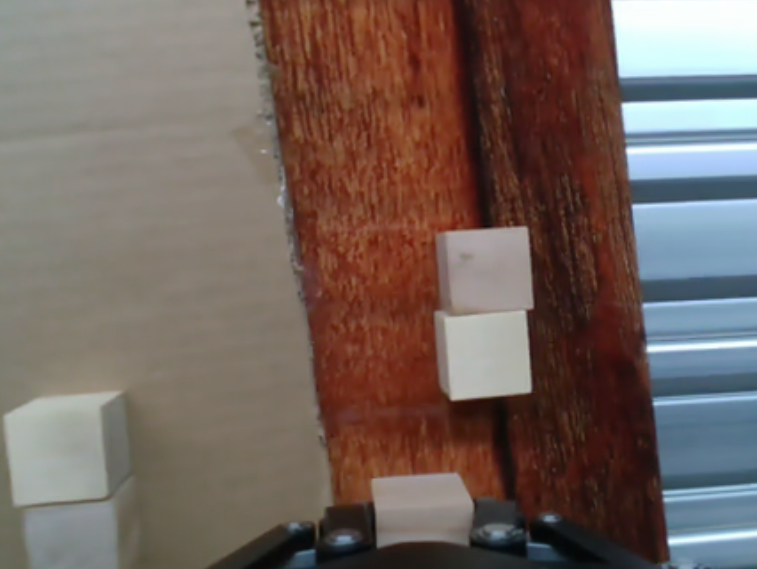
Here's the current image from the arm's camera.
For my lab report, what is the width of the small pale wooden block located at (484,255)?

Roughly 3.2 cm.

From this vantage point, how far off is the cardboard sheet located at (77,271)?

Roughly 28.6 cm.

How much distance lies between the small pale wooden block located at (484,255) and the cardboard sheet located at (77,271), point to point?

Roughly 14.5 cm.

